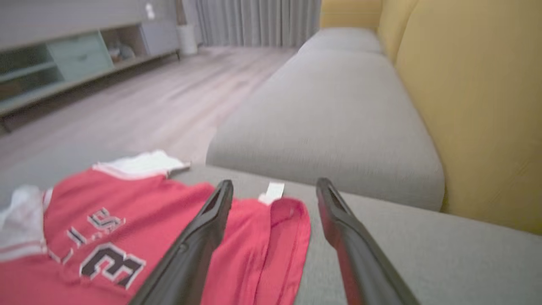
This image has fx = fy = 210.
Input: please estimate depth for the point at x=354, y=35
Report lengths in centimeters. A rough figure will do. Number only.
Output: 164
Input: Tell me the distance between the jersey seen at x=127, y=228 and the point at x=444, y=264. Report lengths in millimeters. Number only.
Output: 373
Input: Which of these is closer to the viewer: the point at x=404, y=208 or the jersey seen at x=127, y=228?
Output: jersey seen at x=127, y=228
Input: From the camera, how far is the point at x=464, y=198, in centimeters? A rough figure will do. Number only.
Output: 39
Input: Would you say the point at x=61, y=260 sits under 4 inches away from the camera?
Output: No
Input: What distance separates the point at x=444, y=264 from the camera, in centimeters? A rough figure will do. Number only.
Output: 23
